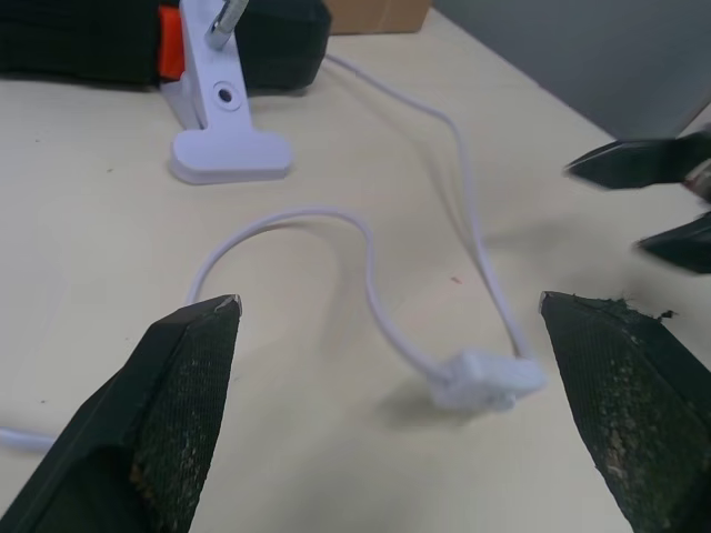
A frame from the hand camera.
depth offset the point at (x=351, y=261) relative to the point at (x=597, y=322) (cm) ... 16.7
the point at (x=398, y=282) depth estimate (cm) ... 24.8
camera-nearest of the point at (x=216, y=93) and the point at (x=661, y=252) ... point at (x=661, y=252)
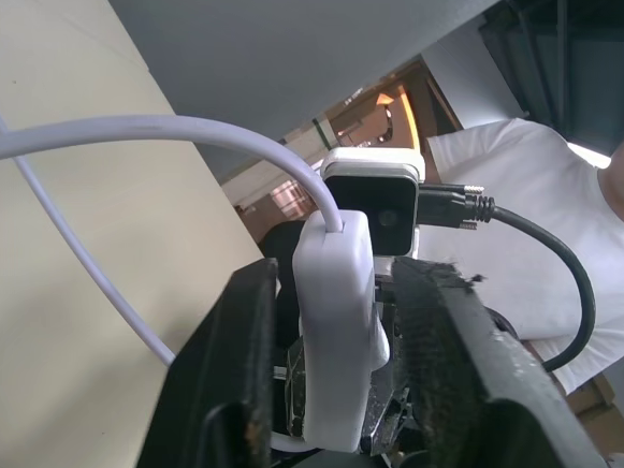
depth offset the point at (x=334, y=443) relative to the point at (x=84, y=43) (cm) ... -30.8
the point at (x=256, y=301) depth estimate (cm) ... 7.6
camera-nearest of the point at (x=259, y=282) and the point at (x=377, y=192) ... point at (x=259, y=282)
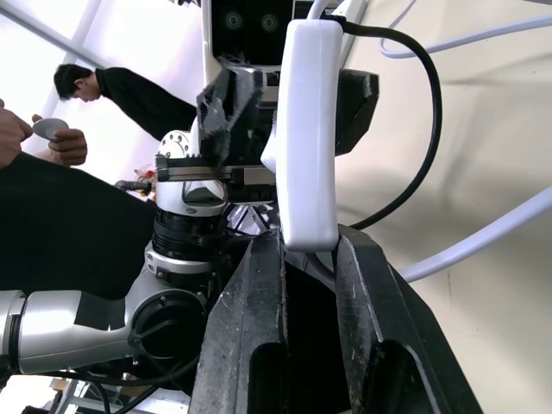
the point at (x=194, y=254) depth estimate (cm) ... 29.4
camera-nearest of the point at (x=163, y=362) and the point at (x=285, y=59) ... point at (x=285, y=59)
